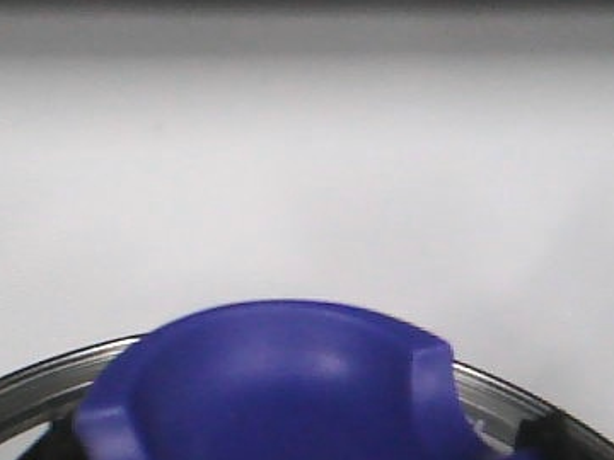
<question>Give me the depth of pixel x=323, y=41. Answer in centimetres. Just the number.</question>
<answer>34.2</answer>
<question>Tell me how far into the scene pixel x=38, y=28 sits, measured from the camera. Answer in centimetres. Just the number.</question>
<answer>32.2</answer>
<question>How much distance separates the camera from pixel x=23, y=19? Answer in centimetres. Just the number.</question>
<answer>32.0</answer>
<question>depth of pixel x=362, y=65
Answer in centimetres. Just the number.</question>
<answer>34.9</answer>
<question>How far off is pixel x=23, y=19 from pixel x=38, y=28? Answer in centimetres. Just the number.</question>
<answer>0.6</answer>
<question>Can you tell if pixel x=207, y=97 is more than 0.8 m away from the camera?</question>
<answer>no</answer>
